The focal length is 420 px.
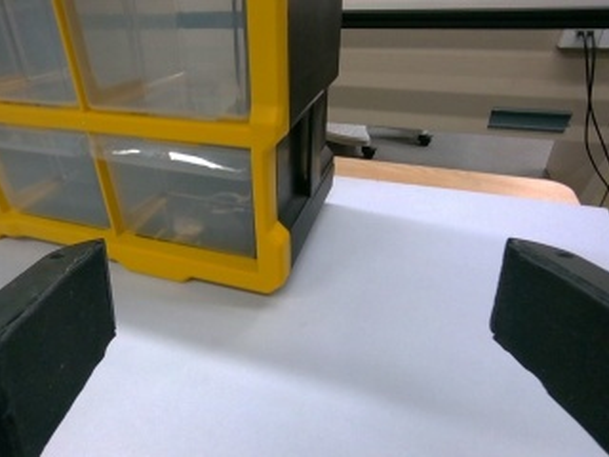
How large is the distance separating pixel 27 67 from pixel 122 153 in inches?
3.47

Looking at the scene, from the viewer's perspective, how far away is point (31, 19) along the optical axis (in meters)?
0.23

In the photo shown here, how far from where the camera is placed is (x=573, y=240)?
34.4 cm

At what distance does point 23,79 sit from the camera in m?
0.26

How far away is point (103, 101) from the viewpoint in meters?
0.24

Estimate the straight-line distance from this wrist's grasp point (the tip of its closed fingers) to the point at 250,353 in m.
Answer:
0.15

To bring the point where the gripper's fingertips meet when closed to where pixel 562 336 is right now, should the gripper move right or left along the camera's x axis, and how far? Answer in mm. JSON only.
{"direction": "right", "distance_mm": 50}

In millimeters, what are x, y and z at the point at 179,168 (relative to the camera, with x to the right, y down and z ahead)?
(-75, -36, 240)

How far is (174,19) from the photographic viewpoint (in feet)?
0.68

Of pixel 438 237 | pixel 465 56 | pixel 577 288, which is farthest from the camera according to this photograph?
pixel 465 56

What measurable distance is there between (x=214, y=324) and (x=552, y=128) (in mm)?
1318

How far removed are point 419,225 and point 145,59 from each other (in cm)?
24.7

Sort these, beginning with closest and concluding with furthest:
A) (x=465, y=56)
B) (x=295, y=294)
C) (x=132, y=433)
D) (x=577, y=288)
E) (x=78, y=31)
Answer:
(x=577, y=288)
(x=132, y=433)
(x=78, y=31)
(x=295, y=294)
(x=465, y=56)

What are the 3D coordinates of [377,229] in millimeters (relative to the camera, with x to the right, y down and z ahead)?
(60, 1, 355)

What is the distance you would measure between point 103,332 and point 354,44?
4.334 ft

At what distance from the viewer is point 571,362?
0.263 ft

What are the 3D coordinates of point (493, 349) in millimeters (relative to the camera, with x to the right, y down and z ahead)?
(108, 70, 248)

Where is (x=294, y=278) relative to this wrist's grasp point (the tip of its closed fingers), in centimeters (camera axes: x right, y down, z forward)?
(-0.6, 3.0, 18.6)

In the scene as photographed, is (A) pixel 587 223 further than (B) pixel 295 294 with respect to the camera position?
Yes

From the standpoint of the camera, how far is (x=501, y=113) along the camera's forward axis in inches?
50.24

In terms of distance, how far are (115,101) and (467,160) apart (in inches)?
71.37

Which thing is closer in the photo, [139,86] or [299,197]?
[139,86]

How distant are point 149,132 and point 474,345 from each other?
0.23 meters

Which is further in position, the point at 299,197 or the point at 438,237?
the point at 438,237

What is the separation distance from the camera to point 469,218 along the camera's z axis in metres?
0.37

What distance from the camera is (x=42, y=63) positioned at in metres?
0.25

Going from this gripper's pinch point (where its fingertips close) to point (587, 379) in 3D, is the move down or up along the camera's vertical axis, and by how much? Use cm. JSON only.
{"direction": "down", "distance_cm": 2.0}
